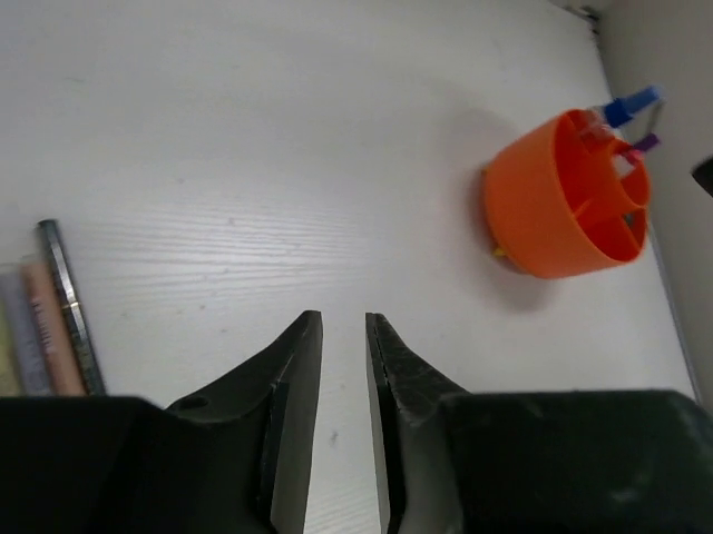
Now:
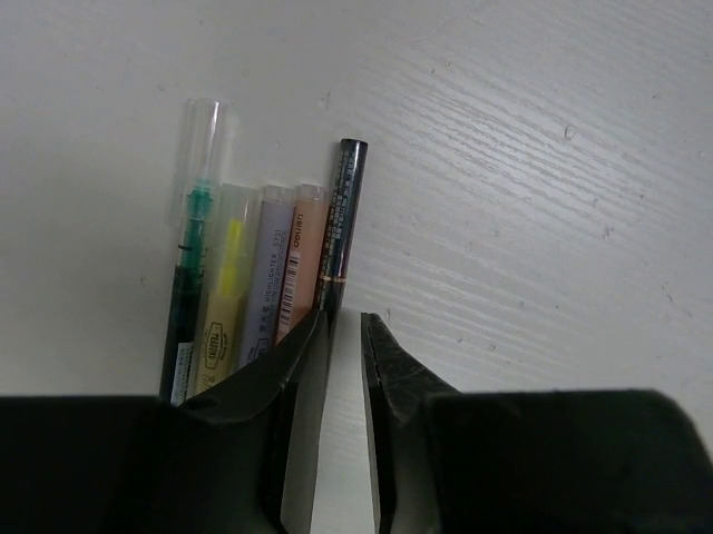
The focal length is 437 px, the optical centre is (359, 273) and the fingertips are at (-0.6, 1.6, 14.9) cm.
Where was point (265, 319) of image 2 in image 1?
[33, 350]
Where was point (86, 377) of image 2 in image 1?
out of view
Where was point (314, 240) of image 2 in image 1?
[44, 286]
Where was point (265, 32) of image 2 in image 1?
out of view
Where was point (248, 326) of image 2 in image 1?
[21, 359]
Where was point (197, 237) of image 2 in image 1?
out of view
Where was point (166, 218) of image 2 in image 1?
out of view
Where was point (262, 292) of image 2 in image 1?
[21, 333]
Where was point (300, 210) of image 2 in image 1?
[26, 272]
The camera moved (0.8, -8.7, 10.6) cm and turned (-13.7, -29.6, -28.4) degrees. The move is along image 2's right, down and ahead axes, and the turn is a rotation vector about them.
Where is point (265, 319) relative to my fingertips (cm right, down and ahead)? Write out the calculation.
Match in image 1: (33, 350)
Lens distortion: small
With the camera's turn undone = (33, 350) rotated by (13.7, 29.6, 28.4) degrees = (320, 156)
Disparity in y = 156 - 319 = -163 px
Pixels from centre = 156 - 273 = -117 px
Depth = (focal length × move down - pixels from centre × move ahead) / disparity = (437 × (-8.7) - (-117) × 10.6) / (-163) = (-3801.9 - (-1240.2)) / (-163) = -2561.7 / (-163) = 15.7 cm
Right of the camera = (x - centre x) × depth / focal length = (265 - 359) × 15.7 / 437 = -3.4 cm
Down from the camera = (y - centre y) × depth / focal length = (319 - 273) × 15.7 / 437 = 1.7 cm
From the fingertips = (right, down, depth) - fingertips = (-3.4, 1.7, 15.7) - (-0.6, 1.6, 14.9) = (-2.8, 0.1, 0.8) cm
Between the fingers? maybe
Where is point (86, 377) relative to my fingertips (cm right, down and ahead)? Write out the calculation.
Match in image 1: out of view, so can't triangulate
Estimated depth ≈ 16.2 cm
Right of the camera ≈ -10.3 cm
Down from the camera ≈ 3.9 cm
From the fingertips = (right, down, depth) - fingertips = (-10.3, 3.9, 16.2) - (-0.6, 1.6, 14.9) = (-9.7, 2.3, 1.3) cm
Between the fingers? no
